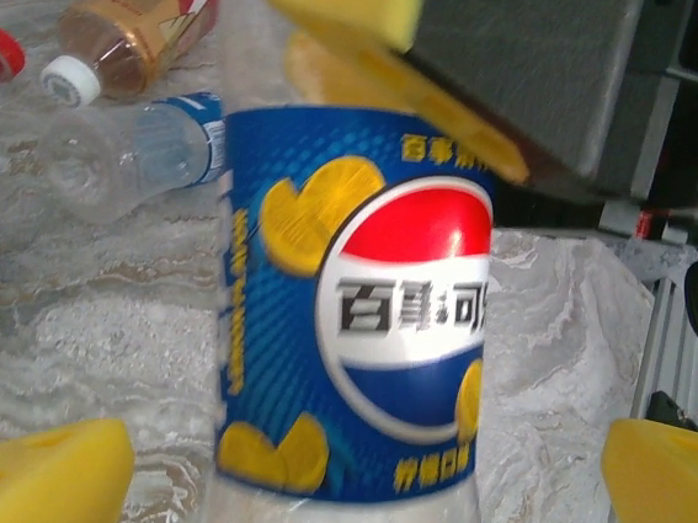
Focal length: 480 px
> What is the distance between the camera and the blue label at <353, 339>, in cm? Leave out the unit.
9.1
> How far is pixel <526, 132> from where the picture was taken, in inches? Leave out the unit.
2.9
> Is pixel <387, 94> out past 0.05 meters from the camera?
yes
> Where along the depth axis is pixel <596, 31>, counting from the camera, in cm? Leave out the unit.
7.2
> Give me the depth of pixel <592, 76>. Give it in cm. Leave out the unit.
7.2
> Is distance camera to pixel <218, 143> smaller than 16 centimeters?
no
